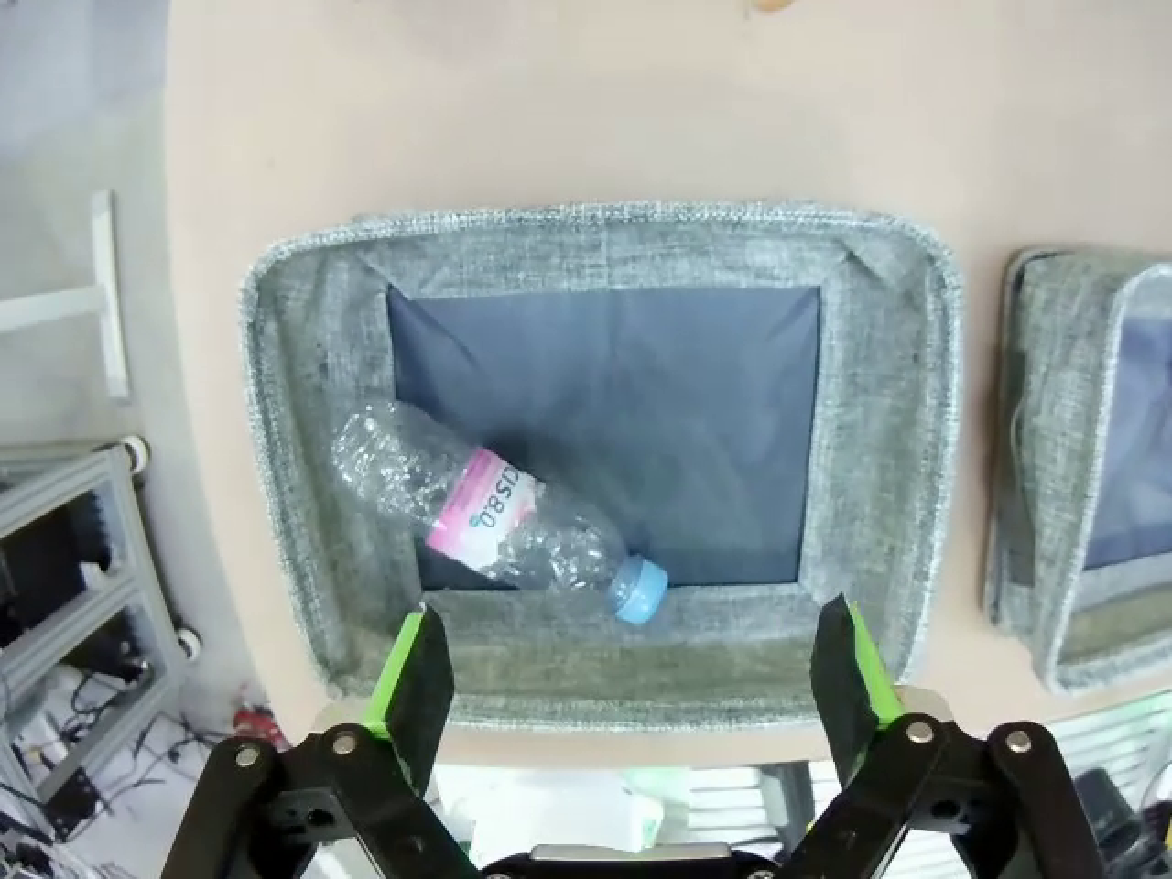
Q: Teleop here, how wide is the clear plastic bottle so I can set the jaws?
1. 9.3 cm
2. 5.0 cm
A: 2
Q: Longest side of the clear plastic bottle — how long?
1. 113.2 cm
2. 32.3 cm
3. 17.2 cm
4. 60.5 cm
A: 3
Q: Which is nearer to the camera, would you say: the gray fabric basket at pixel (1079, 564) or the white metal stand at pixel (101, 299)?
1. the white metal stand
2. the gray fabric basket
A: 2
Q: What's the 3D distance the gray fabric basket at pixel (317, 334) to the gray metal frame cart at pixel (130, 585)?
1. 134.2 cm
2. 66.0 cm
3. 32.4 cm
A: 1
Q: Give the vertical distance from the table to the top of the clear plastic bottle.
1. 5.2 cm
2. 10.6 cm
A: 1
